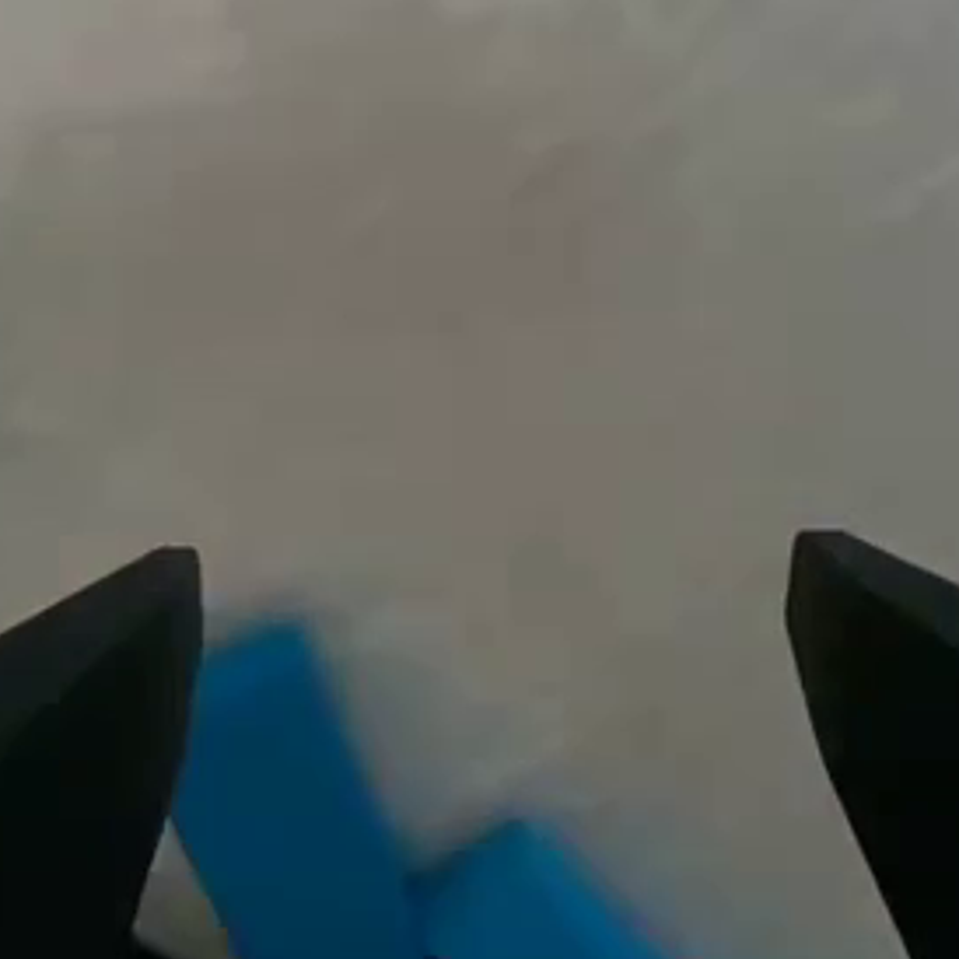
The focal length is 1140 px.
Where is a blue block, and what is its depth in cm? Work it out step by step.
Position in the image: (281, 824)
Edge pixels: (205, 884), (377, 807)
Apparent size = sqrt((377 - 205)**2 + (884 - 807)**2) = 188 px
Real size ~ 3.0 cm
Depth = focal length * real size / apparent size = 1140 * 3.0 / 188 = 18.2 cm
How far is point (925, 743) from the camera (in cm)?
8.2
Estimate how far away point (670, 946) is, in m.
0.211
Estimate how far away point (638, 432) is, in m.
0.176
